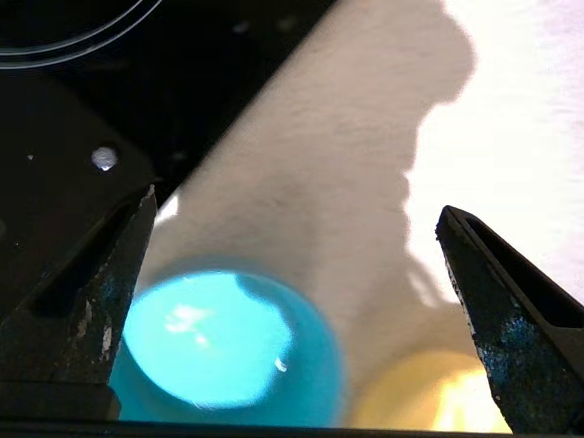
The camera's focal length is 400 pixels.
(1) distance camera the blue bowl at pixel (212, 340)
Measure in inches. Number only.
Solution: 8.2
(2) Give the 3D distance separating the blue bowl at pixel (212, 340) and the yellow bowl at pixel (431, 395). Measure in inches. Number only.
Solution: 5.7
(3) Depth to the yellow bowl at pixel (431, 395), please. Measure in inches. Number only.
Solution: 10.0
(4) Estimate depth: the surface at (432, 205). Measure in inches. Number only.
Solution: 9.1
(5) How far from the camera would you say the surface at (233, 289) is, in inches? Number only.
Solution: 8.1
(6) how much deeper in the frame is the surface at (426, 211) than the surface at (553, 405)
Measure in inches. Number only.
Solution: 6.1
(7) Depth order question: does the surface at (176, 241) come after the surface at (73, 396) going away from the camera? True or false?
Solution: True.
(8) How far is the surface at (426, 211) located from the surface at (176, 241), in inches? Number only.
Solution: 5.5
